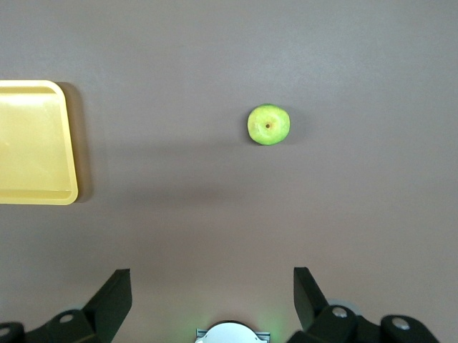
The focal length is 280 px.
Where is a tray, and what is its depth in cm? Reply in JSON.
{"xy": [35, 143], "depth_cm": 60.4}
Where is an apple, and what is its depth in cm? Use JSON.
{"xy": [268, 123], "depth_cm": 50.2}
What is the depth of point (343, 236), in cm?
60.9
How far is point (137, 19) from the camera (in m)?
0.528
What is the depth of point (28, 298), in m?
0.722
